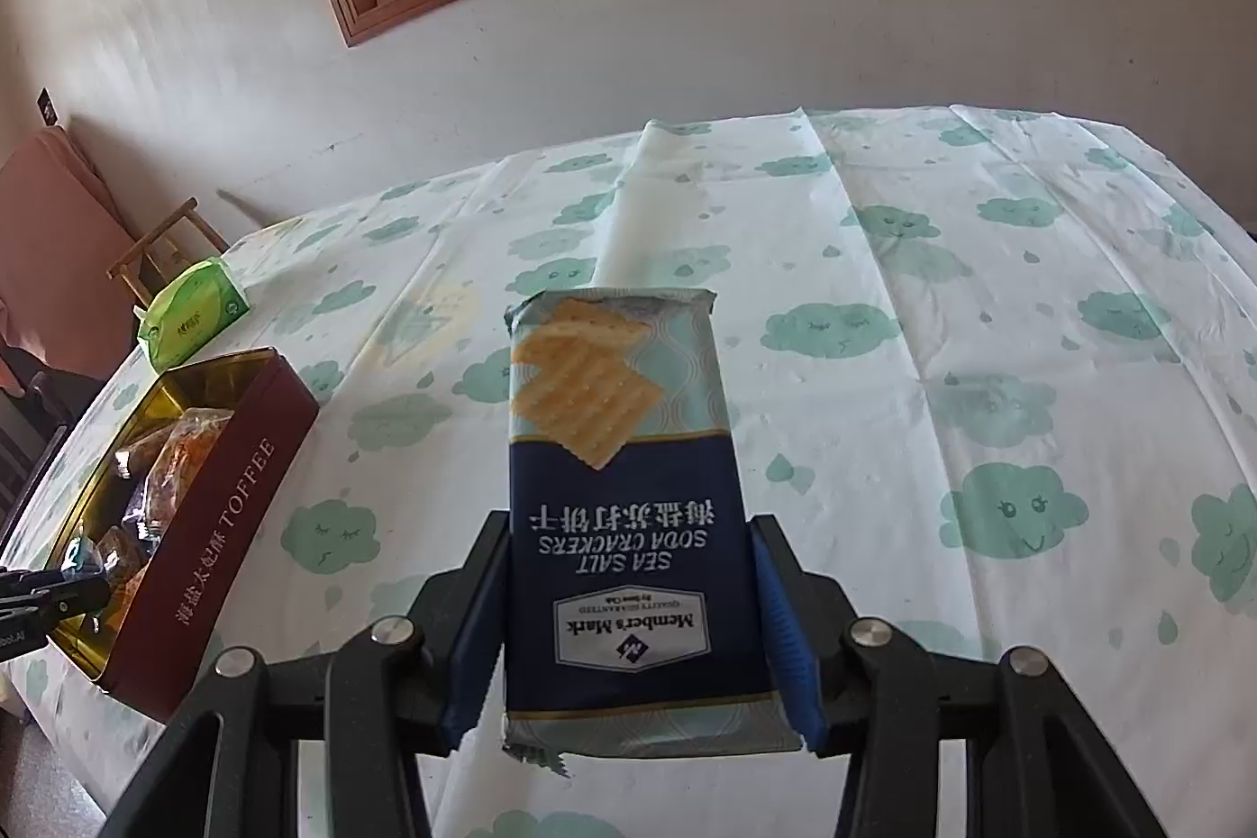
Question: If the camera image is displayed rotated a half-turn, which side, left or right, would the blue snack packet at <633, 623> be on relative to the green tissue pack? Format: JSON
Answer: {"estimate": "left"}

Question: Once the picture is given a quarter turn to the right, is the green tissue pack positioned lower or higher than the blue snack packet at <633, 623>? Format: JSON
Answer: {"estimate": "higher"}

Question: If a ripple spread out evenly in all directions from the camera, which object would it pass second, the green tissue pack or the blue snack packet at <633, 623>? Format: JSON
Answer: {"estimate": "the green tissue pack"}

